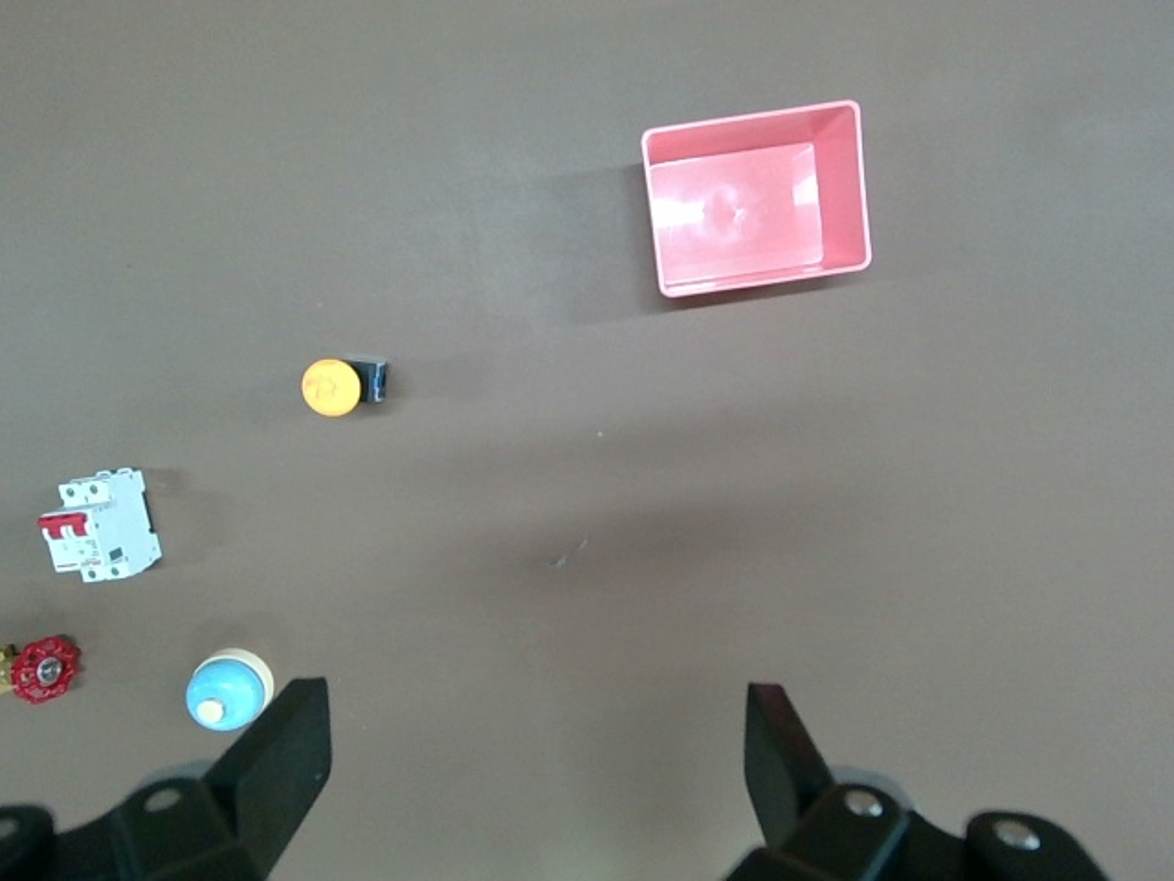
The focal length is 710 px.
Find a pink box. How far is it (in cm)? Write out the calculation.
Position in the image: (756, 197)
Opposite edges: (652, 214), (863, 184)
Apparent span = √((863 - 652)² + (214 - 184)²) = 213 px
Physical span ≈ 14.9 cm
Distance = focal length · physical span / apparent span = 710 · 14.9 / 213 = 49.7 cm
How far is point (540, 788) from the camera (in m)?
0.620
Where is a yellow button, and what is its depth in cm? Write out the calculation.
Position in the image: (332, 390)
Opposite edges: (301, 388), (360, 388)
Apparent span = 360 - 301 = 59 px
Physical span ≈ 3.9 cm
Distance = focal length · physical span / apparent span = 710 · 3.9 / 59 = 46.9 cm
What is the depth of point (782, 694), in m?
0.141
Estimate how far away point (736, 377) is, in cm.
55.8
